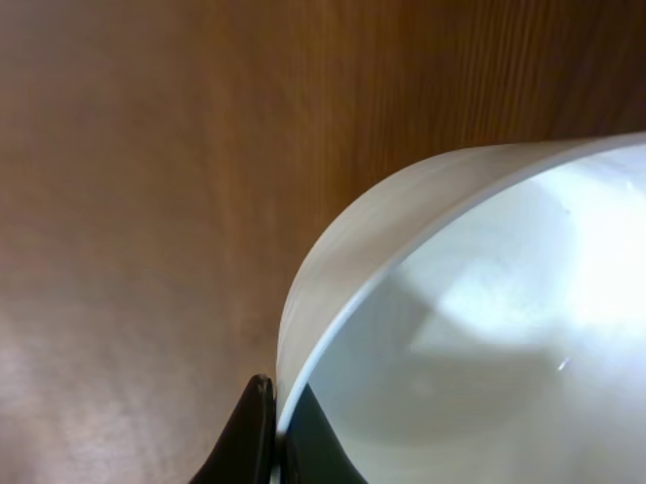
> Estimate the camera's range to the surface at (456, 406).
It's about 151 mm away.
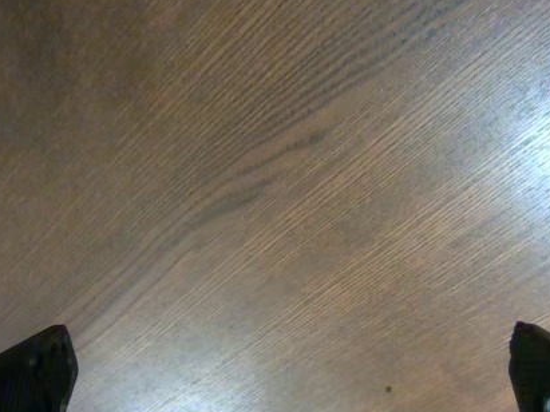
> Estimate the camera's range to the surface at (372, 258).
It's about 257 mm away.
